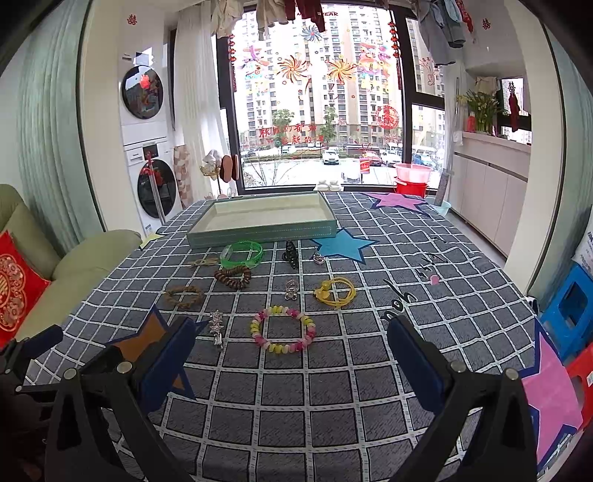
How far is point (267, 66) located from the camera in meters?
1.663

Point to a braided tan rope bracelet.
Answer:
(184, 295)

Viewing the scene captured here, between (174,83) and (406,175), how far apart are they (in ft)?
7.983

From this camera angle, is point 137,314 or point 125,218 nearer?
point 137,314

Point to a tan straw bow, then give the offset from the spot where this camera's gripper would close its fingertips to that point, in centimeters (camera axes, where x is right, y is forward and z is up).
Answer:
(203, 262), offset (-15.2, 24.6, 2.0)

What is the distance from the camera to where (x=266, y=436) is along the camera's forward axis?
13.7 centimetres

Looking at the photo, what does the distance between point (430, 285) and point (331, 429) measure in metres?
0.236

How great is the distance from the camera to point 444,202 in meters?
1.851

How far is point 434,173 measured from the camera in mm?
1943

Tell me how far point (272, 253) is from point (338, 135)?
202.1cm

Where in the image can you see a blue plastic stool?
(571, 307)

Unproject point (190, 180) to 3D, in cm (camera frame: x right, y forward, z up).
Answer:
(-95.4, 196.1, 69.7)

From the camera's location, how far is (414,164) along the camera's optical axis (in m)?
1.882

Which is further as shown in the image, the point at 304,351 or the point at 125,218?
the point at 125,218

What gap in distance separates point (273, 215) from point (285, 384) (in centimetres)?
41.7

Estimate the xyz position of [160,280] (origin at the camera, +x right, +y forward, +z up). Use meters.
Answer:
(-0.217, 0.336, -0.045)

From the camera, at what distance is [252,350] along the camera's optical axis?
0.218 m

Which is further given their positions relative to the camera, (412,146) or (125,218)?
(412,146)

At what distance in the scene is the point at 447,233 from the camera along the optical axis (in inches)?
16.24

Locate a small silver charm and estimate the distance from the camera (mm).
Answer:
(318, 257), 358 mm

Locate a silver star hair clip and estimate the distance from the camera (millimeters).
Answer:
(217, 327), 238 millimeters

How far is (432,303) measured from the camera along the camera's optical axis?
0.247 m

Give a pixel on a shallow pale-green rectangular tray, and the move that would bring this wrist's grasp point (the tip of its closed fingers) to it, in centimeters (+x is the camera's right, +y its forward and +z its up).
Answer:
(259, 231), offset (-5.7, 28.0, 7.6)
